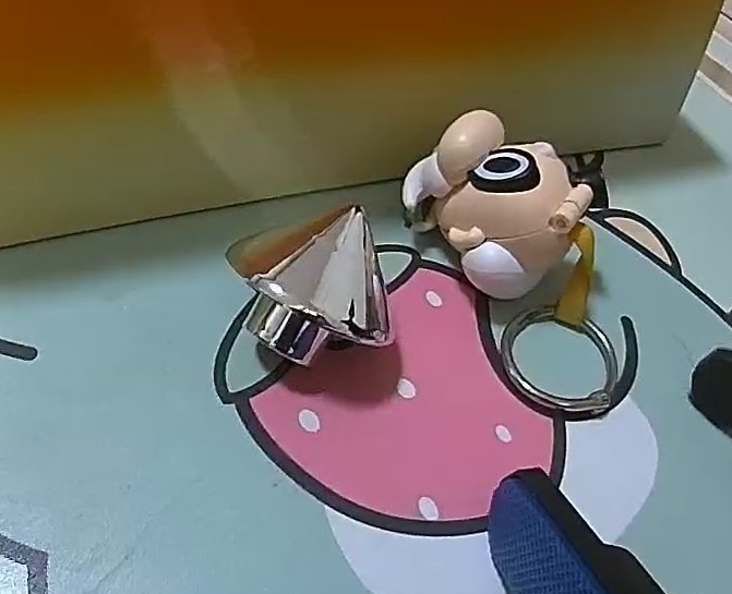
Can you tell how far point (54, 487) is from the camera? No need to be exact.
It's roughly 0.11 meters from the lens.
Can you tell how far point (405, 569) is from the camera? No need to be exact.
It's roughly 0.11 meters from the lens.
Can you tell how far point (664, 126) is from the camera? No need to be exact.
It's roughly 0.22 meters from the lens.
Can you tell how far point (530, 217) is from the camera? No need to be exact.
It's roughly 0.14 meters from the lens.
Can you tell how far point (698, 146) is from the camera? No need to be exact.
It's roughly 0.23 meters from the lens.
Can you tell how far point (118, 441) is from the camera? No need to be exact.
It's roughly 0.12 meters from the lens.
